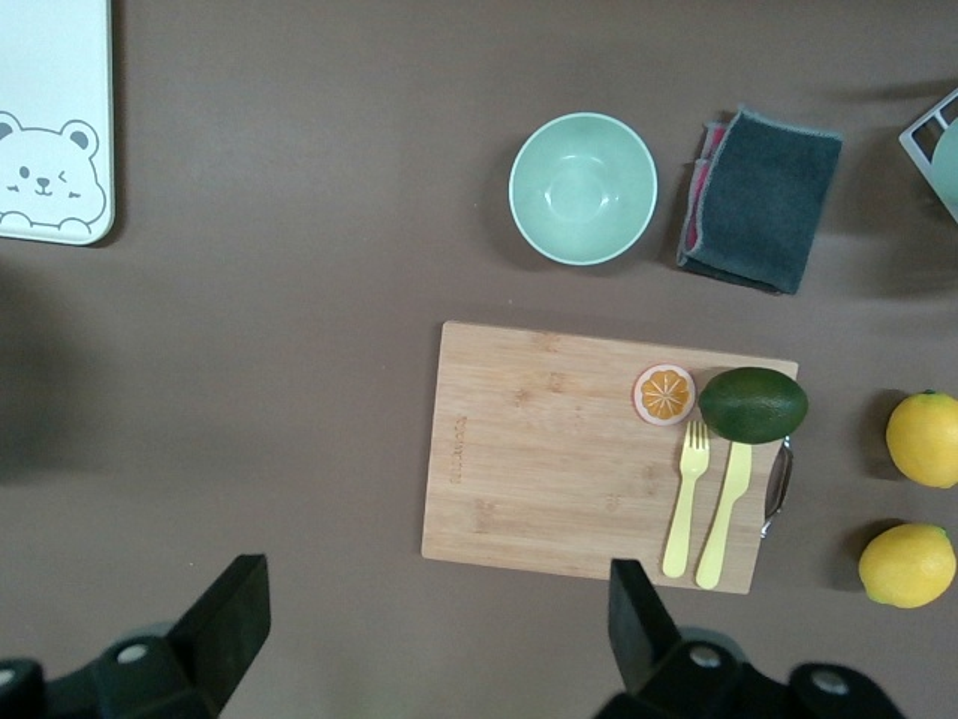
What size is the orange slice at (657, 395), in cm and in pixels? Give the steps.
Real size: about 5.6 cm
Opposite edges: (633, 395), (695, 395)
Apparent size = 695 - 633 = 62 px
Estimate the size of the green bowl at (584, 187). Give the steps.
Real size: about 12.1 cm
Opposite edges: (583, 113), (583, 264)
Apparent size = 264 - 113 = 151 px
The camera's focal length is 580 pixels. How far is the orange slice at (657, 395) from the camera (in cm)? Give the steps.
Distance from the camera = focal length * real size / apparent size = 580 * 5.6 / 62 = 52.4 cm
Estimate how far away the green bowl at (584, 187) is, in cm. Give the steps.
Distance from the camera = focal length * real size / apparent size = 580 * 12.1 / 151 = 46.5 cm
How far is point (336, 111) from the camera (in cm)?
51.8
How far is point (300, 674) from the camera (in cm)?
61.9
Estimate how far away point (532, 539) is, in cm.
57.0
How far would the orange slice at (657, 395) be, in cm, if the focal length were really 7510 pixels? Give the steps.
Distance from the camera = focal length * real size / apparent size = 7510 * 5.6 / 62 = 678.3 cm
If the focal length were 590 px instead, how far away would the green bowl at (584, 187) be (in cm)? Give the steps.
Distance from the camera = focal length * real size / apparent size = 590 * 12.1 / 151 = 47.3 cm
